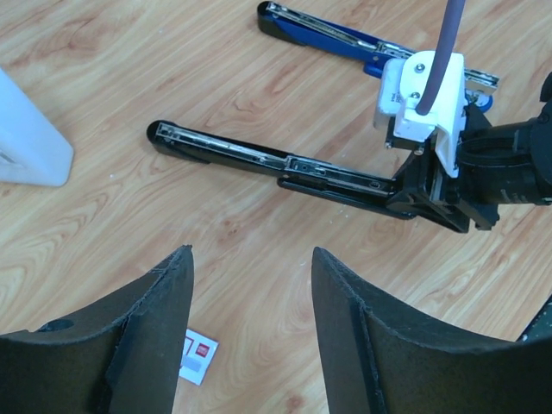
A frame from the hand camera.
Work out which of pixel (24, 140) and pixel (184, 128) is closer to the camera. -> Pixel (24, 140).
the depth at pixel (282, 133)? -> 0.407 meters.
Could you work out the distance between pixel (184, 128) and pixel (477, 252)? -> 0.327 meters.
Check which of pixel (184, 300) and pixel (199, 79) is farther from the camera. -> Pixel (199, 79).
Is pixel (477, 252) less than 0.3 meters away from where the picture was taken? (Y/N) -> N.
